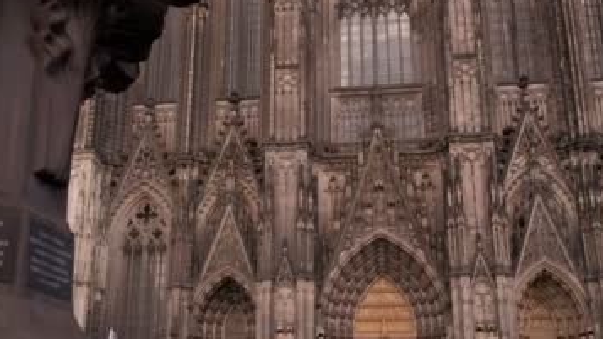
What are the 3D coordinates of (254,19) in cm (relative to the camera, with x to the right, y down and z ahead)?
(-175, -557, 2679)

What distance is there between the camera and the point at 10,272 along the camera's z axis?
9.95 ft

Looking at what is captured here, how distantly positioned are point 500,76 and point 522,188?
14.1 feet

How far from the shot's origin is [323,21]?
2625cm

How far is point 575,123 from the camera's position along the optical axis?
23.5m

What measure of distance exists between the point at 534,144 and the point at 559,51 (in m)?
3.52

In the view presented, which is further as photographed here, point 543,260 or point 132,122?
point 132,122

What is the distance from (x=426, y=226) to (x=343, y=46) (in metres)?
7.54

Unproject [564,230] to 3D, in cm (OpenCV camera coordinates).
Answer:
(808, 187, 2237)

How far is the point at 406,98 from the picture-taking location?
25237mm

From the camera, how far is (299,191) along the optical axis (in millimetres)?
22471

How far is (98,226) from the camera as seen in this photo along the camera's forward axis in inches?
935

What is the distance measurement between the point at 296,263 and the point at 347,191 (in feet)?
11.1

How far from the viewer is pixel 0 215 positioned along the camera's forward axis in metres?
3.05

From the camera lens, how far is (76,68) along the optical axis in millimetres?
3493

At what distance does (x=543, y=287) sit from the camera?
73.6ft

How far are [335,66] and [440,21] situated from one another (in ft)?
13.0

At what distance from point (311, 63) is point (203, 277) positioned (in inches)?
321

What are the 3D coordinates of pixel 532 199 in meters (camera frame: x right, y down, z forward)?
(7.18, 0.94, 22.62)
